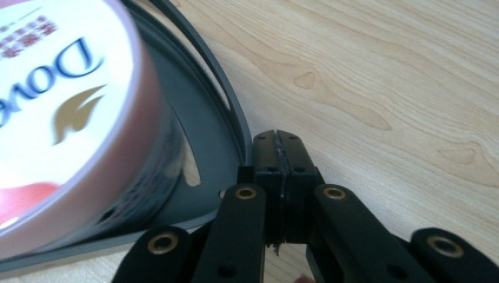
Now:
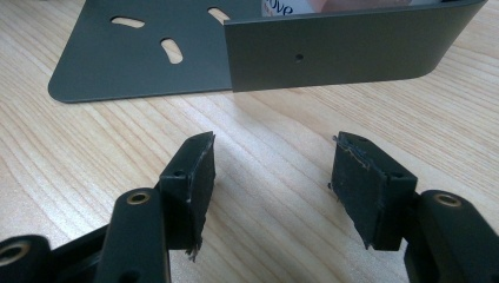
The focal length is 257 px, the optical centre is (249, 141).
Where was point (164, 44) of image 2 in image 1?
out of view
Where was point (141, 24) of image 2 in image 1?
out of view
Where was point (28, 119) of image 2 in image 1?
out of view
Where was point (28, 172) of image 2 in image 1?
out of view
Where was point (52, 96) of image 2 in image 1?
out of view
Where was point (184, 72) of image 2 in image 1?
out of view
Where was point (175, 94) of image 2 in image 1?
out of view
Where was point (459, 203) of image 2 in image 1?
on the gripper
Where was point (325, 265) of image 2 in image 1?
out of view
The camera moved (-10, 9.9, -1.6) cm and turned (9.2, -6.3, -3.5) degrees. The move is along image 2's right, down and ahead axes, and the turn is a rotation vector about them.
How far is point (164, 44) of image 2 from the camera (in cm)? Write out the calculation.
Match in image 1: out of view, so can't triangulate
Depth by eye ≈ 15.8 cm
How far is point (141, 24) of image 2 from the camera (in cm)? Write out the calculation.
Match in image 1: out of view, so can't triangulate
Depth by eye ≈ 16.9 cm
